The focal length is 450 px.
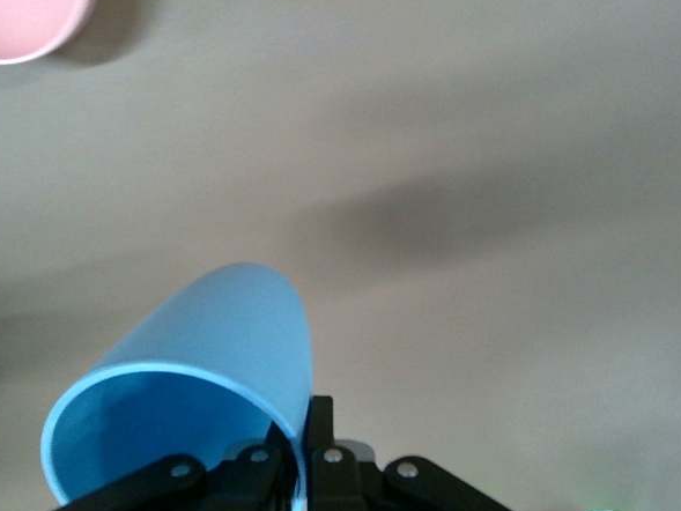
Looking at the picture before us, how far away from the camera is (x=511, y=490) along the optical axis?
0.56 meters

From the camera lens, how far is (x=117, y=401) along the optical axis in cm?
17.0

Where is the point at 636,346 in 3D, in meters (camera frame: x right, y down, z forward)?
(0.316, 0.097, 0.474)

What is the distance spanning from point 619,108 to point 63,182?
0.46m

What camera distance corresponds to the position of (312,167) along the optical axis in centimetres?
37.0

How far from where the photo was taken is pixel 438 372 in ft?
1.53

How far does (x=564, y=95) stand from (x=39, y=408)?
57.4 centimetres

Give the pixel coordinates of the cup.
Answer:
[195,375]

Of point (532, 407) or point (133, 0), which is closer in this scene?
point (133, 0)

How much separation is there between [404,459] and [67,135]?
358mm

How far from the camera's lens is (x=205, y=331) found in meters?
0.13

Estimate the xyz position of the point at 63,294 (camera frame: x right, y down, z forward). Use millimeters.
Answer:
(-251, 35, 400)

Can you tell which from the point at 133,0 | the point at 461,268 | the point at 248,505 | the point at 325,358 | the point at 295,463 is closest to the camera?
the point at 248,505

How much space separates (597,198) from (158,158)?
0.38 meters

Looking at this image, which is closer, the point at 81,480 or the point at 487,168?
the point at 81,480

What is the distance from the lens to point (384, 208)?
0.39 m

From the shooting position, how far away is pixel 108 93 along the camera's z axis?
1.100 ft

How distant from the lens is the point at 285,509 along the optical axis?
0.13 metres
